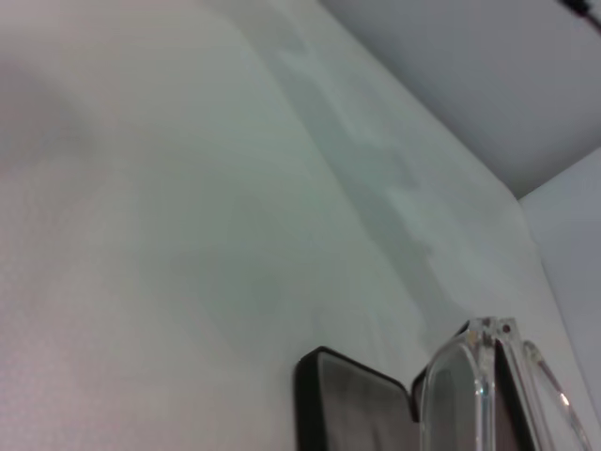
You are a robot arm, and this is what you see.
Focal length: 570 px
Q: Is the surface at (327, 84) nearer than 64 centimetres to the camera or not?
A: Yes.
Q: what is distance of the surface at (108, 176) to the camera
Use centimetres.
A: I'd say 24.2 centimetres.
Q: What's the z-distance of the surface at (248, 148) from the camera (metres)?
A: The camera is 0.334 metres from the surface at (248, 148).
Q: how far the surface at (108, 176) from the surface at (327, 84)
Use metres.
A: 0.280 metres
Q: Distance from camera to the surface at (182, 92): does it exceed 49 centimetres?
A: No.
